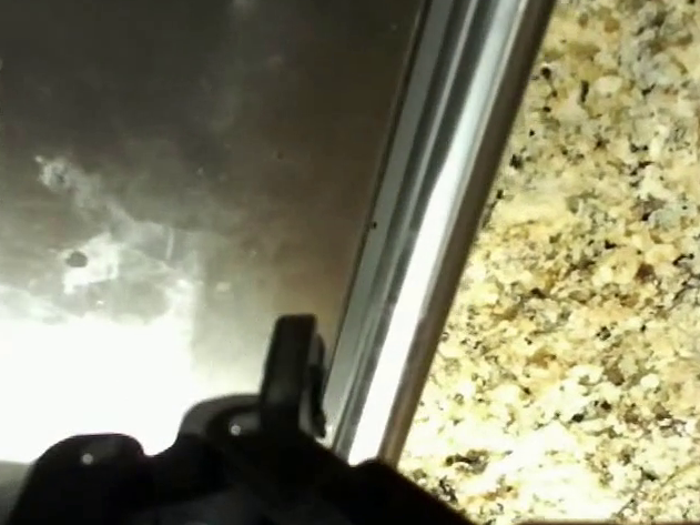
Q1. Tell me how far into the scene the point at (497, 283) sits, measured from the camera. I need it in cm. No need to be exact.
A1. 42 centimeters

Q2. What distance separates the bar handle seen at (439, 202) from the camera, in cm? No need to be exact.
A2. 18 centimeters

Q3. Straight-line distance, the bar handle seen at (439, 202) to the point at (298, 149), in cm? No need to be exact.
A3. 7 centimeters

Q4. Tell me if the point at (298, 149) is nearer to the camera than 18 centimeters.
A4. no

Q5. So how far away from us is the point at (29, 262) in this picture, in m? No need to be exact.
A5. 0.24 meters

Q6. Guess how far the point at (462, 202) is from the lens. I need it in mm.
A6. 177 millimeters

